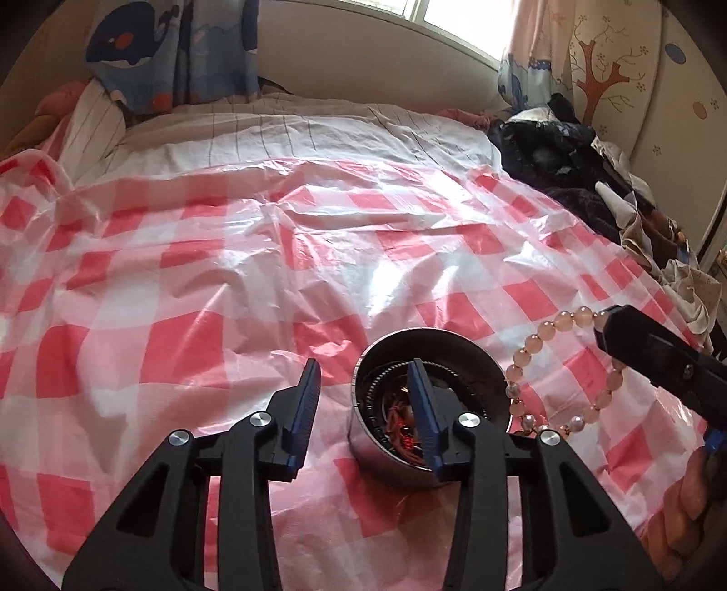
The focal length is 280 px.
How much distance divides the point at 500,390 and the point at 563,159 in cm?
75.7

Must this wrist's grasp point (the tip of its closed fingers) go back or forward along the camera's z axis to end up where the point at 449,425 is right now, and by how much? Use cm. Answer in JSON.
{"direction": "back", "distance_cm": 5.3}

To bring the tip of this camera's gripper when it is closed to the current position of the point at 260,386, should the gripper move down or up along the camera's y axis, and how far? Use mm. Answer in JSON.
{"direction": "down", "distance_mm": 22}

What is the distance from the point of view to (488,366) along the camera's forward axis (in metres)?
0.168

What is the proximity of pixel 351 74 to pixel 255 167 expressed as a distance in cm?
73.5

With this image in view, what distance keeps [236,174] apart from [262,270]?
197 mm

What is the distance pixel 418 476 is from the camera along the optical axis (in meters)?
0.123

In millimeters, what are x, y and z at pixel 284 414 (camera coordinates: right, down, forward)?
(-25, 38, 83)

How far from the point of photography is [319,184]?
379 millimetres

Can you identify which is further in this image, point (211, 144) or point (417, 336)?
point (211, 144)

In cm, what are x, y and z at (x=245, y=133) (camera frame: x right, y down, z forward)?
(-25.0, -35.2, 49.4)

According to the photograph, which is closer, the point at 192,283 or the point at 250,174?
the point at 192,283

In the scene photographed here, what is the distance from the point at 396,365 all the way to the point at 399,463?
67 millimetres

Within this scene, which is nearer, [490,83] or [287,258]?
[287,258]

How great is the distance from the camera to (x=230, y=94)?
1.888ft

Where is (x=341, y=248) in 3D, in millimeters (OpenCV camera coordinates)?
(-19, -49, 280)

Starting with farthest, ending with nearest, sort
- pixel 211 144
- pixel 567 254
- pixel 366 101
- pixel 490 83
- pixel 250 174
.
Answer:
1. pixel 490 83
2. pixel 366 101
3. pixel 211 144
4. pixel 567 254
5. pixel 250 174

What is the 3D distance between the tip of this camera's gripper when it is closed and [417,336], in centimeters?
6.6

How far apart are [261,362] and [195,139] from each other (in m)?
0.545

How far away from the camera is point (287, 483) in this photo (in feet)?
0.396

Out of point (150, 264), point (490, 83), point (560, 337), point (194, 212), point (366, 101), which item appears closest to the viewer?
point (150, 264)

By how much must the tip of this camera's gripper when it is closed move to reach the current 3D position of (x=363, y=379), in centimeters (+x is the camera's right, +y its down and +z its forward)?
(0.1, 1.4, 3.0)

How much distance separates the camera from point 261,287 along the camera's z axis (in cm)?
20.7

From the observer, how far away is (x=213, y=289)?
0.186 meters

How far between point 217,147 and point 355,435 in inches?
22.00

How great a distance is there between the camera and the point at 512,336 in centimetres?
23.0

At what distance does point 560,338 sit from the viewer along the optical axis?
237mm
